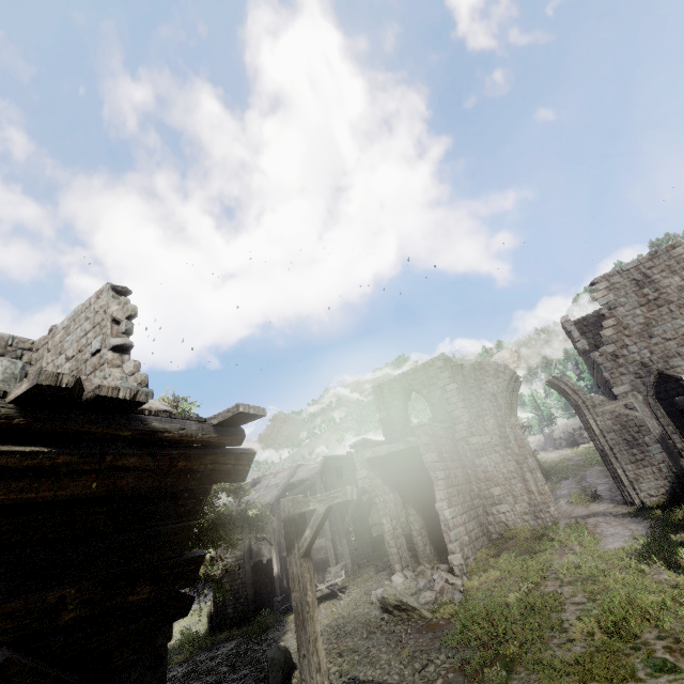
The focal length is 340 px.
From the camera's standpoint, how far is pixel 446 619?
1108 centimetres

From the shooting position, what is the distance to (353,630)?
42.0 ft

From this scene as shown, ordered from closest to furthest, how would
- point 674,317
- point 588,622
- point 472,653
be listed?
point 588,622 → point 472,653 → point 674,317

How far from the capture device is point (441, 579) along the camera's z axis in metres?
13.0

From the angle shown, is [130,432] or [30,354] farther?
[30,354]

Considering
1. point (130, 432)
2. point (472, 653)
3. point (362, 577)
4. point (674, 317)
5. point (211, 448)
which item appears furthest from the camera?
point (362, 577)

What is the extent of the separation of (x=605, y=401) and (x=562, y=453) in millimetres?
31608

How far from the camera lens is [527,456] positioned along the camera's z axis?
18656 millimetres

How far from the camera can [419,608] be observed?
39.0ft

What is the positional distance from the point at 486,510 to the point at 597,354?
1026 centimetres

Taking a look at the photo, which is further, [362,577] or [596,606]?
[362,577]

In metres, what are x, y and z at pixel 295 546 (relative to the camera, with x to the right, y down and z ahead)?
(-0.75, 3.30, 5.52)

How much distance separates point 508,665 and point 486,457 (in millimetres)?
12345

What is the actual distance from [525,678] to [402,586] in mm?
7580

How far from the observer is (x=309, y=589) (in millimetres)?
5324

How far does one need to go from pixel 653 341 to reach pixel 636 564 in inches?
448

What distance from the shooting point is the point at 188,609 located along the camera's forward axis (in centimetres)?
489

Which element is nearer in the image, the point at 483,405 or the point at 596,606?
the point at 596,606

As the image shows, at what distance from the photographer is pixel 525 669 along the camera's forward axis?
7.53 m

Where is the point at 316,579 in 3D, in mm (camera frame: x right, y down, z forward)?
(-1843, 17448, 25094)

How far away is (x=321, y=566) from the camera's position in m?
25.4

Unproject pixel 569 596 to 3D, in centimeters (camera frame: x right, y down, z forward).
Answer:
(657, 737, 989)

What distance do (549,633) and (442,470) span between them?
8639mm
